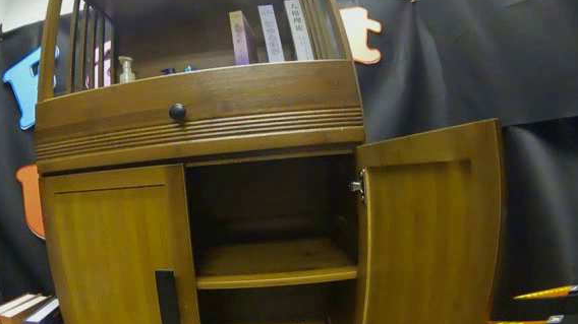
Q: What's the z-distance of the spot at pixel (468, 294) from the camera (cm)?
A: Roughly 25.2 centimetres from the viewpoint.
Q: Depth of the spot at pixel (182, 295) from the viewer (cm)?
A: Close to 44.3 centimetres.
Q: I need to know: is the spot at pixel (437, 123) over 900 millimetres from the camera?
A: Yes.
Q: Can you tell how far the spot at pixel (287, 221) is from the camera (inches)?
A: Maybe 32.9 inches.
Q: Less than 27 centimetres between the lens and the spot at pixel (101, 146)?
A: No.
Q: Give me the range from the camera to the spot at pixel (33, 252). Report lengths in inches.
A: Estimated at 31.3 inches.
